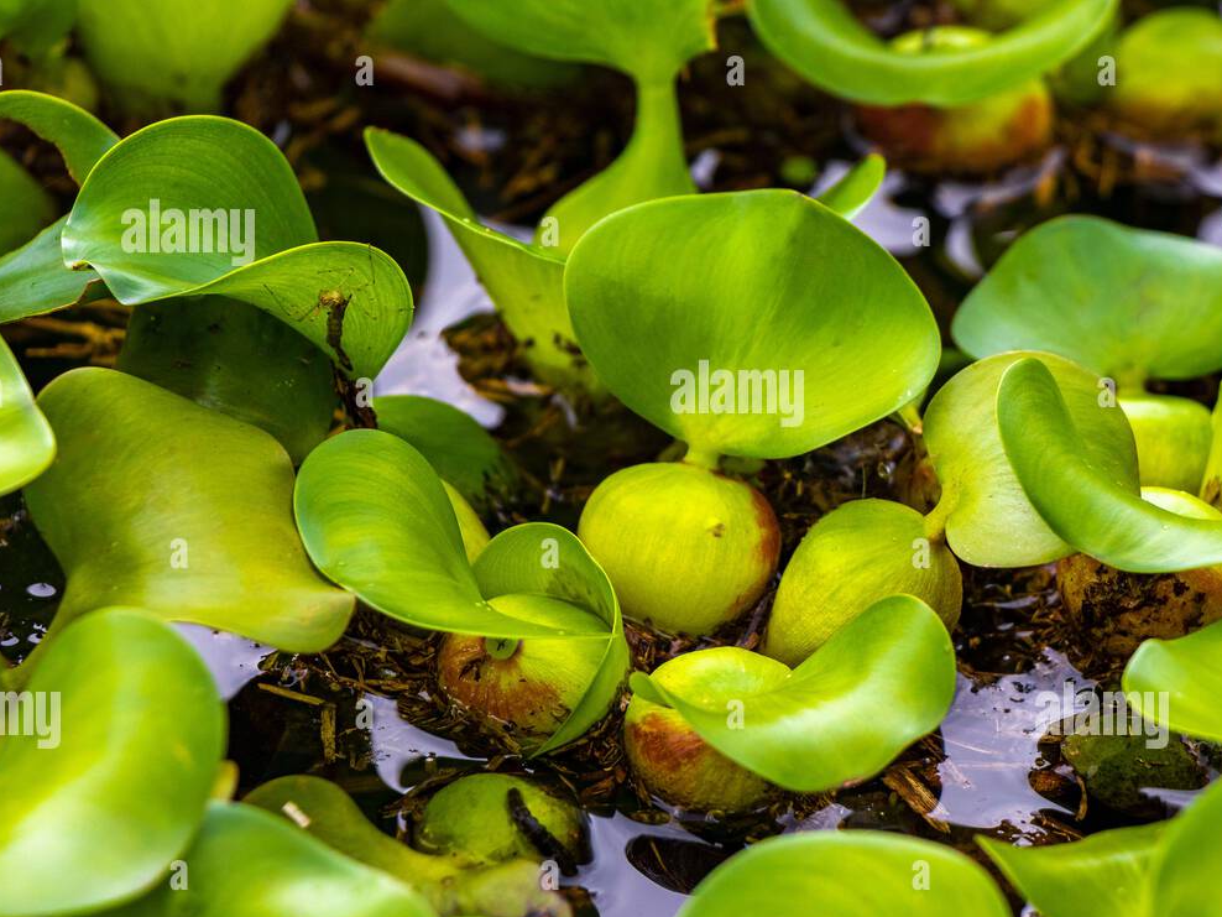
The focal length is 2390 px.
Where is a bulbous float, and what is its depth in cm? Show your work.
Position in the image: (682, 545)
Opposite edges: (583, 509), (773, 573)
Apparent size = √((773 - 583)² + (573 - 509)²) = 200 px
Real size ≈ 3.5 cm
Distance from the camera = focal length · real size / apparent size = 2390 · 3.5 / 200 = 41.8 cm
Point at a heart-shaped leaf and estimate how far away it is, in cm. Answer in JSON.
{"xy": [269, 886], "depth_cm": 34.2}
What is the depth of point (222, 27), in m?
0.495
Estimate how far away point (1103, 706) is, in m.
0.410
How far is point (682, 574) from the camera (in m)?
0.409
